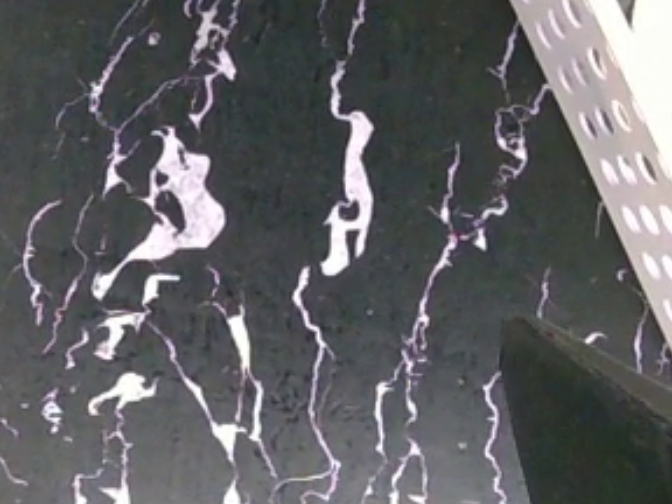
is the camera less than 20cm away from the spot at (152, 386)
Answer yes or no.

No.

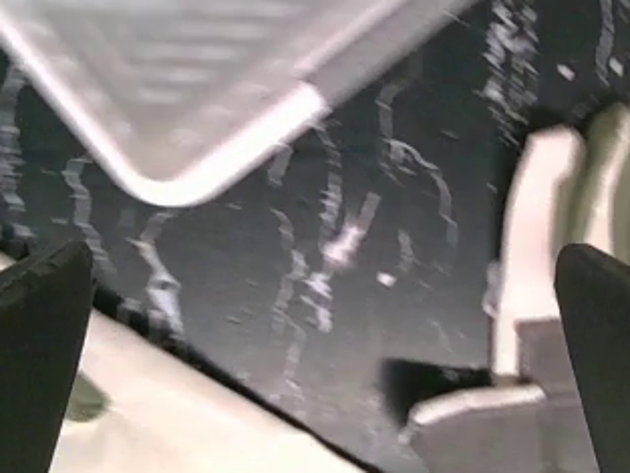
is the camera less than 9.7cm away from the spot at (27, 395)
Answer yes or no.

No.

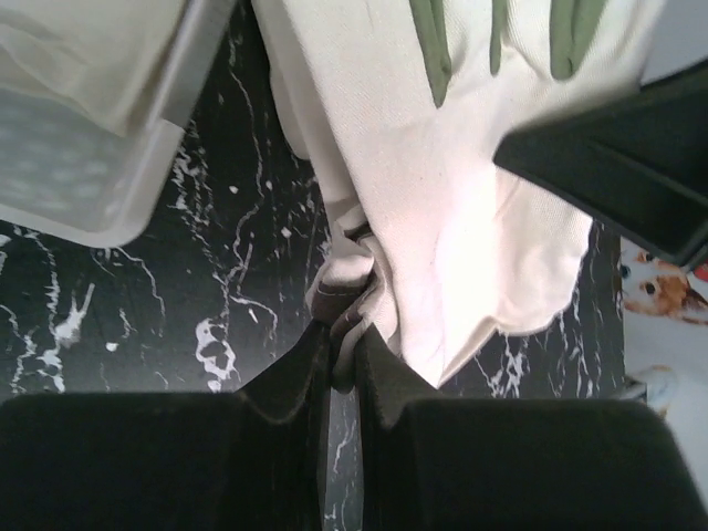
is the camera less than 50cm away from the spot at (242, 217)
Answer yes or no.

Yes.

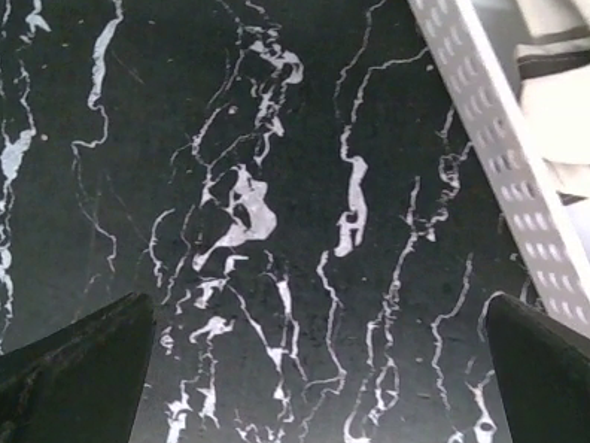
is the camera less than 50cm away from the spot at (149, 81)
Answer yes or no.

Yes.

